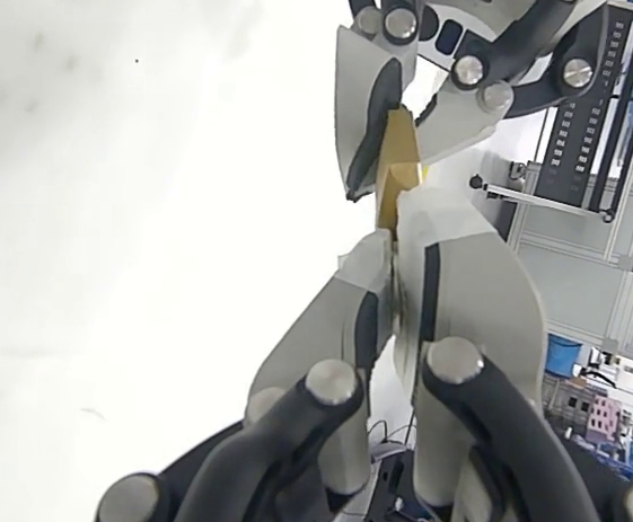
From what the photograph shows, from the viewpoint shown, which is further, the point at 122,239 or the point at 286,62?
the point at 286,62

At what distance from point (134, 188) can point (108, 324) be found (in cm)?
8.2

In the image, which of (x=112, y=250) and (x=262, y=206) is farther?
(x=262, y=206)

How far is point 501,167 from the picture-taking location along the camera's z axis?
3016mm

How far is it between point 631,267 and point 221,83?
283.7 cm

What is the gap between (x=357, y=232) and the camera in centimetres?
52.4

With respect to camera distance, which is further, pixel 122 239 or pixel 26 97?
pixel 122 239

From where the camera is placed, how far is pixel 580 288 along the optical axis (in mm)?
2811

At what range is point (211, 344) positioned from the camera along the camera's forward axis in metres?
0.406

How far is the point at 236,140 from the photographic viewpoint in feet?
1.199

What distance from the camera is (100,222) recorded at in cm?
30.5

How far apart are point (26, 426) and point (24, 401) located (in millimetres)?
16

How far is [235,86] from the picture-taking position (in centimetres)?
35.0

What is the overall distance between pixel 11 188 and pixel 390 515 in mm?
2464

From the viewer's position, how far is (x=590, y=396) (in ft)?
16.397

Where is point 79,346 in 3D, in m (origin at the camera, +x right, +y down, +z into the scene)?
(-0.132, 0.048, 0.317)

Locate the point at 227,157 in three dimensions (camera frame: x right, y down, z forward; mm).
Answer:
(-57, -70, 363)

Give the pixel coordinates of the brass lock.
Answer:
(399,165)

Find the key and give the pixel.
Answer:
(390, 307)
